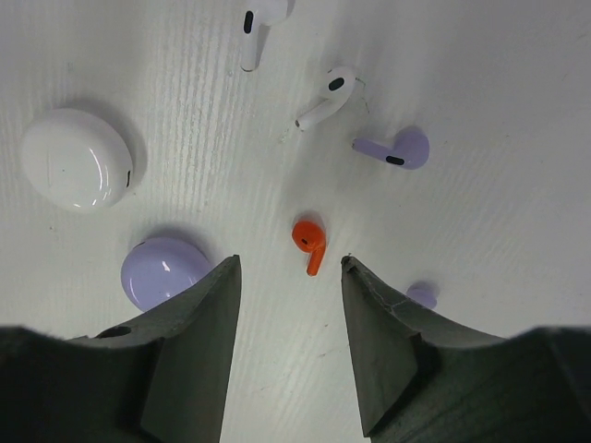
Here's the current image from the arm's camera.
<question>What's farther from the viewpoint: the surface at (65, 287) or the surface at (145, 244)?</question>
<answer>the surface at (65, 287)</answer>
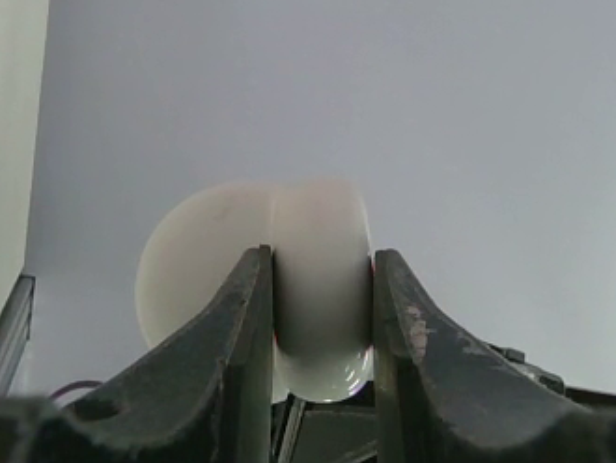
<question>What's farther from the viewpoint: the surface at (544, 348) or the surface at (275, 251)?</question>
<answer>the surface at (544, 348)</answer>
